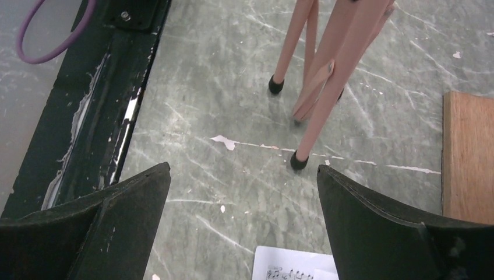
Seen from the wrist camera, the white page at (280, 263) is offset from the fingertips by four centimetres to the right.
